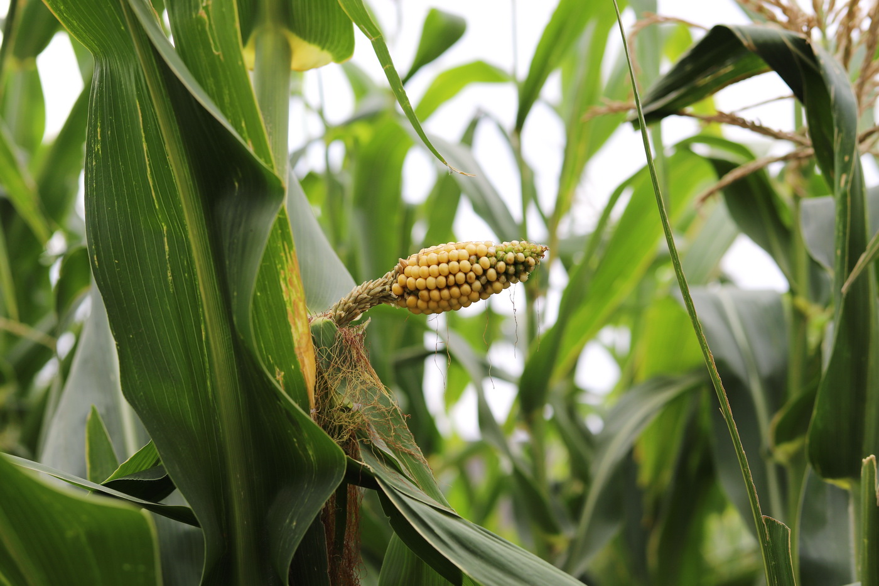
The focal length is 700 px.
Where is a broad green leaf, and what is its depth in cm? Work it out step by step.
Location: (613, 272)
Opposite edges: (523, 407), (692, 156)
Span in pixels = sqrt((692 - 523)^2 + (407 - 156)^2) = 303 px
Physical span ≈ 36.1 cm
Distance from the camera = focal length * physical span / span in pixels = 700 * 36.1 / 303 = 83.4 cm
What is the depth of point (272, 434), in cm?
40.4
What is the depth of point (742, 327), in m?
0.783
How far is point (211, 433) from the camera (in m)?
0.410
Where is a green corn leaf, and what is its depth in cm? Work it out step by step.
Location: (107, 491)
Opposite edges: (2, 456), (197, 521)
Span in pixels = sqrt((197 - 2)^2 + (521 - 456)^2) = 206 px
Physical span ≈ 12.1 cm
Distance from the camera = focal length * physical span / span in pixels = 700 * 12.1 / 206 = 41.1 cm
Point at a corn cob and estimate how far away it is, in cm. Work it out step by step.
Location: (443, 279)
Opposite edges: (325, 314), (545, 250)
Span in pixels = sqrt((545 - 325)^2 + (314 - 250)^2) = 229 px
Physical span ≈ 13.0 cm
Distance from the camera = focal length * physical span / span in pixels = 700 * 13.0 / 229 = 39.7 cm
